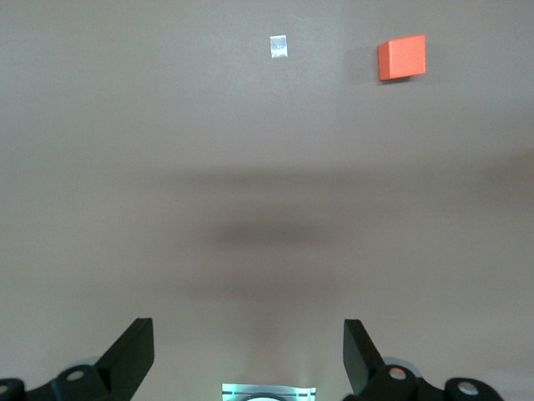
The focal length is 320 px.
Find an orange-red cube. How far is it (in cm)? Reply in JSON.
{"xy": [403, 54], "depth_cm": 44.2}
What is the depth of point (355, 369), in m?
0.131
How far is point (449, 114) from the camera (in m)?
0.506
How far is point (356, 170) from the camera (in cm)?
53.4
